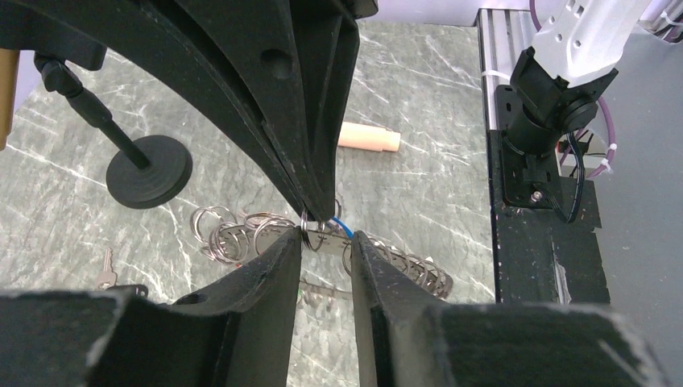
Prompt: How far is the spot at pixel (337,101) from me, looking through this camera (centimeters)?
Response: About 14.2 cm.

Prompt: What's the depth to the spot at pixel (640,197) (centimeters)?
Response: About 42.7 cm.

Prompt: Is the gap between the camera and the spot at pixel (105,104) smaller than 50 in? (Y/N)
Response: Y.

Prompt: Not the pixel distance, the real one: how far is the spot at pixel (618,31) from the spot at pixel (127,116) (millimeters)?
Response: About 603 mm.

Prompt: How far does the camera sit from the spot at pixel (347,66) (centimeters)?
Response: About 14.0 cm.

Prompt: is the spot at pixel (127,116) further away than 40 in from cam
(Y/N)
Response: N.

